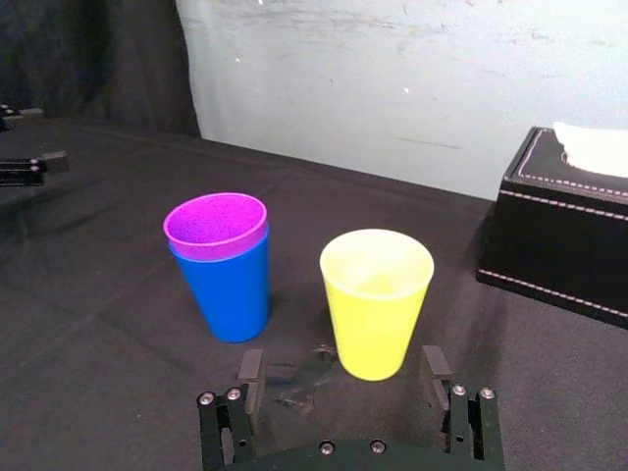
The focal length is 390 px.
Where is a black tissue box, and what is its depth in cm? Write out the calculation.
Location: (569, 231)
Opposite edges: (548, 303), (591, 172)
Size in the image = √((591 − 548)² + (303 − 172)²) = 138 px
Physical size ≈ 10.1 cm
Depth = focal length × physical size / size in the image = 390 × 10.1 / 138 = 28.5 cm
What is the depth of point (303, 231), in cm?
39.9
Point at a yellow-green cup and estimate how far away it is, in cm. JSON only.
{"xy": [375, 301], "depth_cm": 19.6}
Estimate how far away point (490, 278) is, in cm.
31.7
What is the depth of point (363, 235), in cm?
24.4
